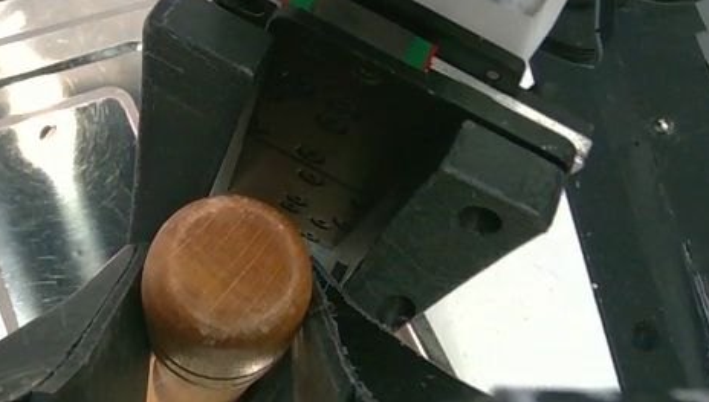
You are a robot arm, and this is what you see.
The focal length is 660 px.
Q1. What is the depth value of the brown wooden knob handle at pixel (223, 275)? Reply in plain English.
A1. The camera is separated from the brown wooden knob handle at pixel (223, 275) by 10.0 cm.

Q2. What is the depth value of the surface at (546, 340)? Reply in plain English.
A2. The camera is separated from the surface at (546, 340) by 35.0 cm.

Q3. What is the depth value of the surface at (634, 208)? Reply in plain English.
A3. The camera is separated from the surface at (634, 208) by 39.7 cm.

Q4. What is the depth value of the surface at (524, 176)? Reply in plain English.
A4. The camera is separated from the surface at (524, 176) by 12.0 cm.

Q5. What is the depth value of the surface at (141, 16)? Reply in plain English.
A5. The camera is separated from the surface at (141, 16) by 33.9 cm.

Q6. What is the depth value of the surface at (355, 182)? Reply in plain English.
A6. The camera is separated from the surface at (355, 182) by 15.7 cm.

